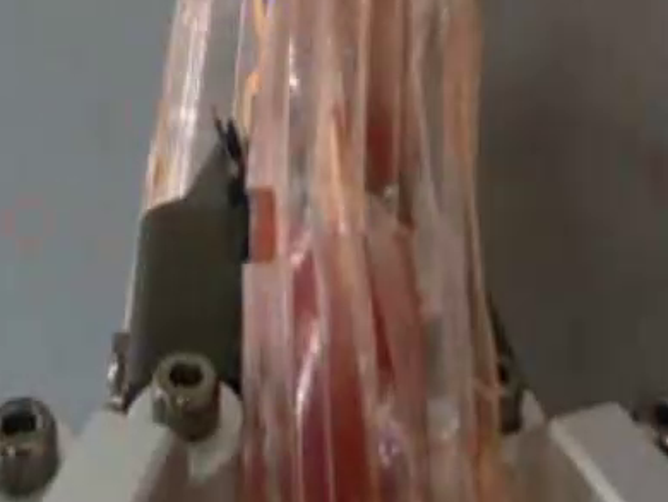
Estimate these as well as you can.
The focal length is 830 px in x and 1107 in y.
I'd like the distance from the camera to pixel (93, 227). Approximately 0.178 m.
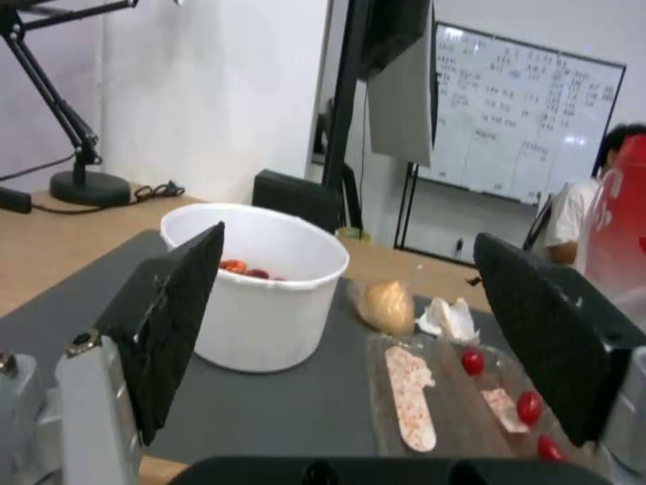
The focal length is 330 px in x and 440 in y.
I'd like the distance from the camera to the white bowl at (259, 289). Approximately 0.304 m.
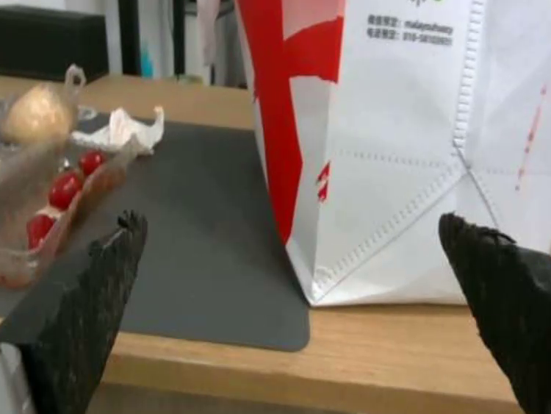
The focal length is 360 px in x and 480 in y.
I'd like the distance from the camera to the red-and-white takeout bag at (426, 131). Approximately 0.254 m.
